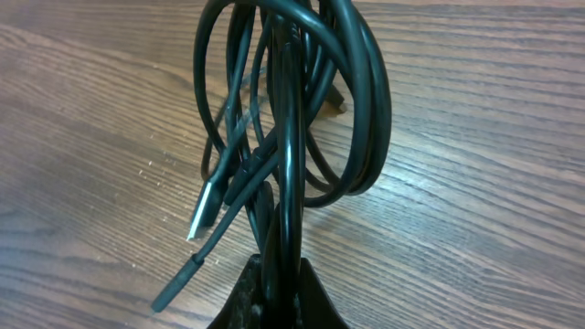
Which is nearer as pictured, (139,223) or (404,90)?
(404,90)

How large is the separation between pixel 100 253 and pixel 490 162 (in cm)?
29.4

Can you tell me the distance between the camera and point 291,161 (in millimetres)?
77

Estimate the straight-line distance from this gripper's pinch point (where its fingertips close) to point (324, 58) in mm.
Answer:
66

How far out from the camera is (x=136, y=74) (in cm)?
26.5

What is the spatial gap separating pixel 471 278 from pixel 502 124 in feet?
0.333

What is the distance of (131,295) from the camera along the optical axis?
22.2 cm

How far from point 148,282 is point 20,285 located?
0.118 metres

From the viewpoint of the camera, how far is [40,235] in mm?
250

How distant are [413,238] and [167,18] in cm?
27.7

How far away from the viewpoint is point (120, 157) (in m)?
0.250

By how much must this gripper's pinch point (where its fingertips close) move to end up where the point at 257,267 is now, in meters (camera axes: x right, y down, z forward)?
(-0.008, -0.008, -0.019)

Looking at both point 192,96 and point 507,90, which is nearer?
point 507,90

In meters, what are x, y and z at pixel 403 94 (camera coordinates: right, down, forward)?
(0.081, -0.049, 0.212)

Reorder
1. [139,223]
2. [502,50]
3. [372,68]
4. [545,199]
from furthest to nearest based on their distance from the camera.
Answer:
1. [139,223]
2. [502,50]
3. [545,199]
4. [372,68]

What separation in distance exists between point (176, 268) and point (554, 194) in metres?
0.256

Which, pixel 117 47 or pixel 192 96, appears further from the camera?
pixel 117 47

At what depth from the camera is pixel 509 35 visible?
0.677 feet

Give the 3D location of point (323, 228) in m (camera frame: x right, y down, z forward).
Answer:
(0.023, 0.045, 0.204)

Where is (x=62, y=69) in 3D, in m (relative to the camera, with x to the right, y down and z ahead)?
(-0.220, -0.090, 0.284)

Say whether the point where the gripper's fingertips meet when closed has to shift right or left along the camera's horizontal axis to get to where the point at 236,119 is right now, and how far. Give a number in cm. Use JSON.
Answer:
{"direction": "left", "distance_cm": 2.3}

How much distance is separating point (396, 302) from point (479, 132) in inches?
4.88

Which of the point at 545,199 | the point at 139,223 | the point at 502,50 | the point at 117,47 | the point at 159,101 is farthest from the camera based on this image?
the point at 117,47

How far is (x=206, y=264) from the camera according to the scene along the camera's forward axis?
215 millimetres

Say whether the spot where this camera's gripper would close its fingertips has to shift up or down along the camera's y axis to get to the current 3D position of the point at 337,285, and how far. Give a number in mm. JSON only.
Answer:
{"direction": "down", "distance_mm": 46}

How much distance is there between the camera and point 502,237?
181 mm

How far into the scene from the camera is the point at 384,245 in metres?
0.194
